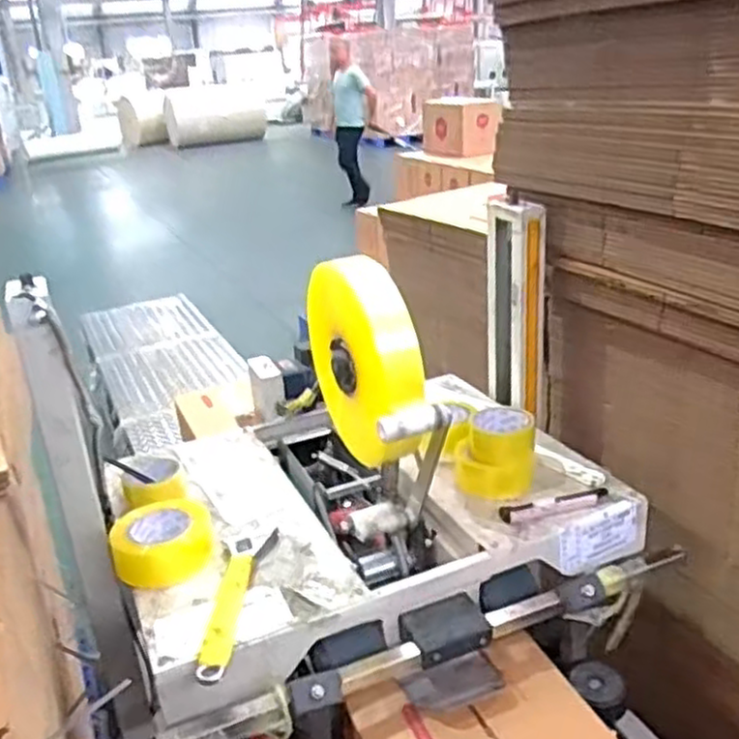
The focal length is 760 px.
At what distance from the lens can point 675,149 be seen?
0.976 m

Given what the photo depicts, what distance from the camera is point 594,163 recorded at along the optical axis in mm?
1121

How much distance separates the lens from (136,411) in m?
2.526

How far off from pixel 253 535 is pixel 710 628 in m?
0.759

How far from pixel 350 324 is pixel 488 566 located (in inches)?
13.96

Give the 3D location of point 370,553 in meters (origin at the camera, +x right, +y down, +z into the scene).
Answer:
(0.002, 0.270, 1.114)

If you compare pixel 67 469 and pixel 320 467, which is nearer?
pixel 67 469

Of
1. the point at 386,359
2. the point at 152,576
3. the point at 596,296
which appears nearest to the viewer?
the point at 386,359

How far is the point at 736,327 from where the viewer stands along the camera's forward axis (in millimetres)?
1007

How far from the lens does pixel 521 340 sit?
4.264 feet

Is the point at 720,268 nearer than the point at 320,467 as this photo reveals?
Yes

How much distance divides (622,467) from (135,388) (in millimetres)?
1940

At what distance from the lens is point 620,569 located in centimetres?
101.0

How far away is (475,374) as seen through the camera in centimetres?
188.6

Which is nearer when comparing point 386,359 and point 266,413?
point 386,359

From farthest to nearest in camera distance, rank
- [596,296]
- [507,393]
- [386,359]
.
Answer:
[507,393], [596,296], [386,359]

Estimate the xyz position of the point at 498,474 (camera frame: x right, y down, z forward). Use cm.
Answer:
(18.6, 15.1, 109.7)

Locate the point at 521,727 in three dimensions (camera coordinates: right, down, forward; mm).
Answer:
(173, 407, 865)

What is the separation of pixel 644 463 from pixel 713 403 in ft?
0.657

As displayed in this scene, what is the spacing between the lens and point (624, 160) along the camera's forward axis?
1.064 meters

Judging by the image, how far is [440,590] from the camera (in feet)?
3.120

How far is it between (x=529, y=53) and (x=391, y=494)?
2.404 ft

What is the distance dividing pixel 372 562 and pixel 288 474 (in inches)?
9.48
